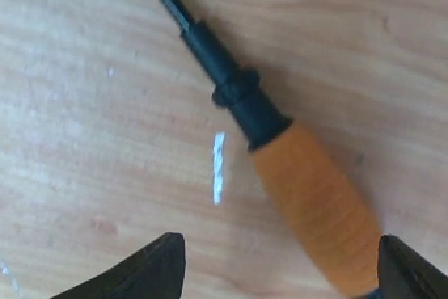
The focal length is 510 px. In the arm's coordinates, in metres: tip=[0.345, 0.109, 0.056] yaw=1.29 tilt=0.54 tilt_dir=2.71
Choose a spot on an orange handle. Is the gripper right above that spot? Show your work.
Orange handle: pixel (326, 213)
Where the gripper would land: (276, 219)
Gap right in the image: about 0.017 m
Gap up in the image: about 0.004 m
Image right, in the arm's axes = (cos(yaw), sin(yaw)) = (cos(1.29), sin(1.29)) = (0.277, 0.961)
Image up, in the arm's axes = (-sin(yaw), cos(yaw)) = (-0.961, 0.277)
Move = gap right * image right + gap up * image up = 0.017 * (0.277, 0.961) + 0.004 * (-0.961, 0.277) = (0.001, 0.017) m
Target = tip + move = (0.345, 0.109) + (0.001, 0.017) = (0.346, 0.126) m
Distance to move = sqrt(0.001^2 + 0.017^2) = 0.017 m
Lined up (within 0.02 m)? 0.017 < 0.02, so yes
